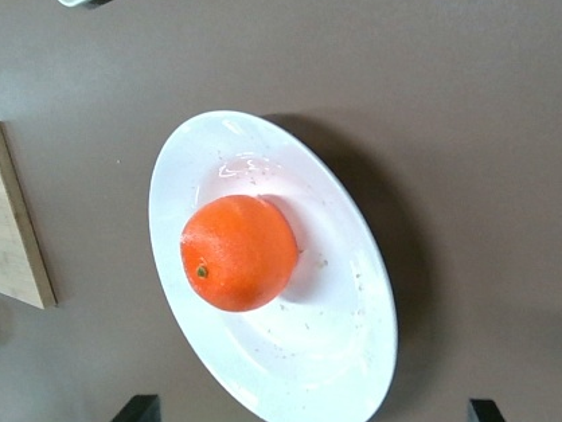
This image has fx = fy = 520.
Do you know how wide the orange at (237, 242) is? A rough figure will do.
About 7cm
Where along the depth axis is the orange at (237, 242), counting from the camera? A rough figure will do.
About 31cm
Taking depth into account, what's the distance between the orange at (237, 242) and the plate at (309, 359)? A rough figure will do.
About 11cm
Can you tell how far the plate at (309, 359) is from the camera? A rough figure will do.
About 37cm
